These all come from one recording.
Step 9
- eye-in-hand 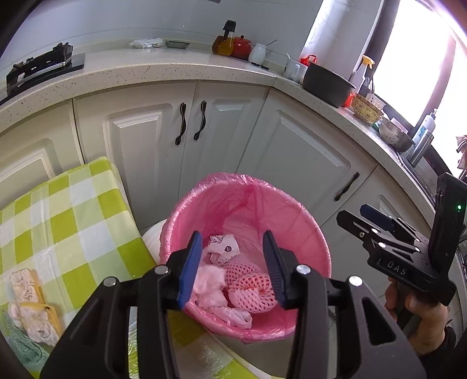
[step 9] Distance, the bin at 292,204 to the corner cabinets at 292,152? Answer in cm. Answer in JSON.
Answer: {"result_cm": 36.5}
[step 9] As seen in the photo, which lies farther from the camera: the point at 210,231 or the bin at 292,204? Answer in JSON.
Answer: {"result": "point at 210,231"}
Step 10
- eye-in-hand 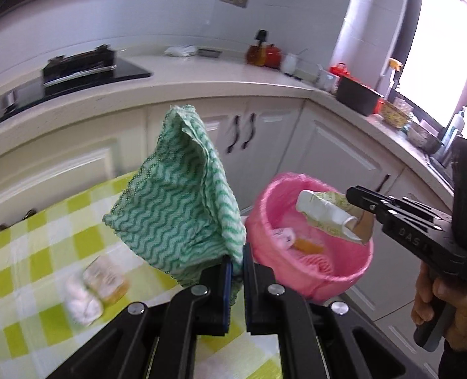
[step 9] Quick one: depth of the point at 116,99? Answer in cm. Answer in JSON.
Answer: {"result_cm": 26.7}
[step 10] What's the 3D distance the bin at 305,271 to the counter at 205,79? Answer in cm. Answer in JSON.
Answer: {"result_cm": 41.4}
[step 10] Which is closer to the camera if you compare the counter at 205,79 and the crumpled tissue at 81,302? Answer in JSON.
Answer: {"result": "crumpled tissue"}
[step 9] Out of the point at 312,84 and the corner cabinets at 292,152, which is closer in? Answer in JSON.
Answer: {"result": "point at 312,84"}
